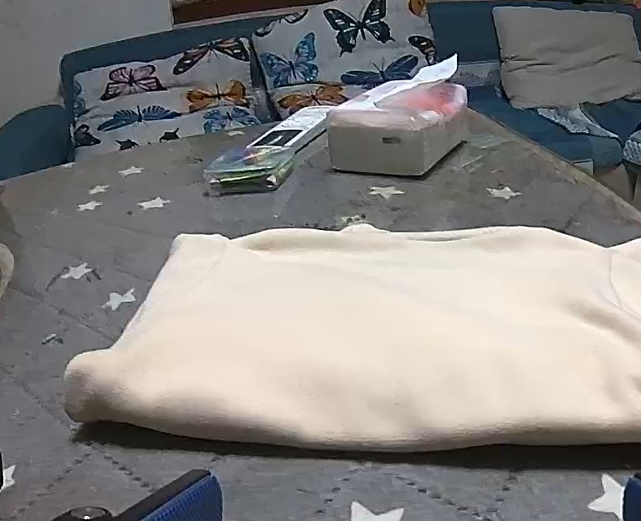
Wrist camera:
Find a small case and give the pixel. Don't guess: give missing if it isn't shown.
(251, 170)
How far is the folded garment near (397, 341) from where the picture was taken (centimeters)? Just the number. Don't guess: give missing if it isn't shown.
24.3
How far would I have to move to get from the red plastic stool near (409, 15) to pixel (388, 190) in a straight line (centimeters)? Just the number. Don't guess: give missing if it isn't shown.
missing
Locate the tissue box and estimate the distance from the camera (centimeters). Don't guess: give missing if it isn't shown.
(397, 136), 48.5 centimeters
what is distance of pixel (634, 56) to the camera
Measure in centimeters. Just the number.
210.6
